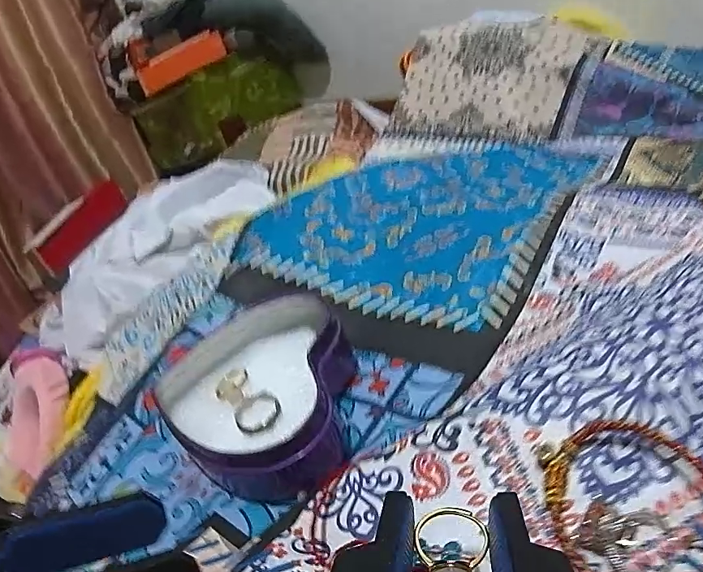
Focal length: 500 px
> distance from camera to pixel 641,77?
0.53 metres
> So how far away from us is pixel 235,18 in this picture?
1.45 metres
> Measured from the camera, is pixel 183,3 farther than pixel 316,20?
no
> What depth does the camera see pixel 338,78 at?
1.75 metres
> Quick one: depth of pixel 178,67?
1.42 metres
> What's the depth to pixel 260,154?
1.15 metres
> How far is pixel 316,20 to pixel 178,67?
0.52 metres
